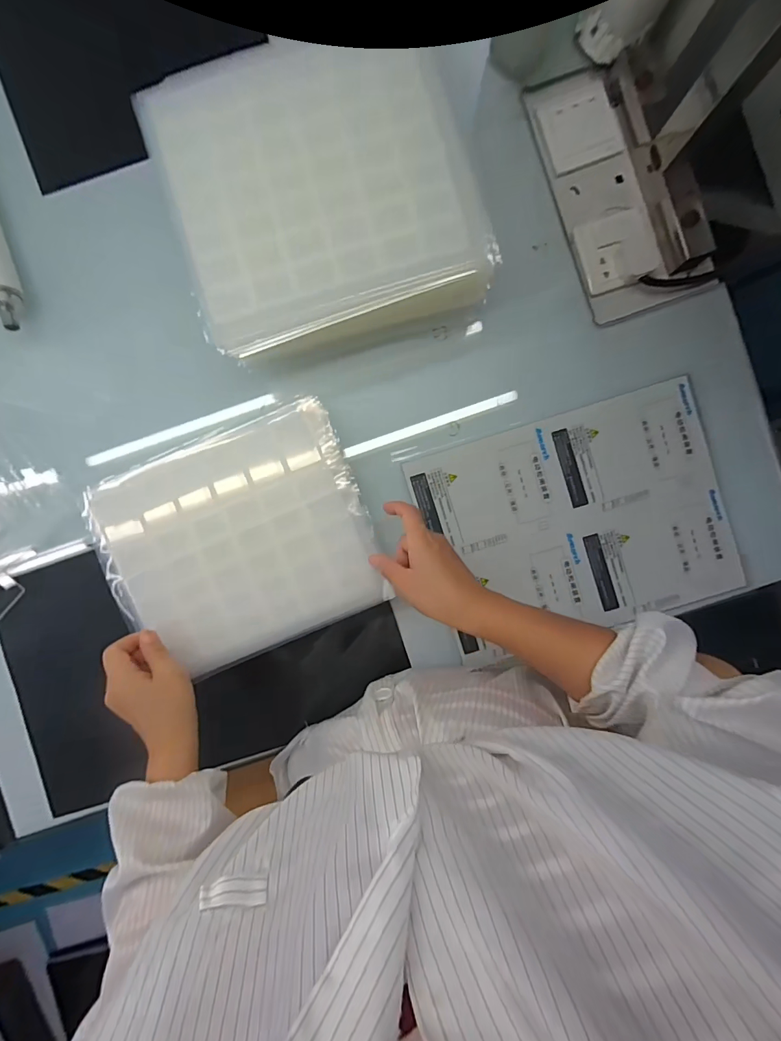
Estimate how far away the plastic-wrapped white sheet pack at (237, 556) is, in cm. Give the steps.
Edge pixels: (110, 591), (359, 489)
True span ≈ 29.6 cm
Span in the image = √((359 − 110)² + (591 − 489)²) = 269 px
Focal length ≈ 420 px
Depth = focal length × true span / span in the image = 420 × 29.6 / 269 = 46.2 cm
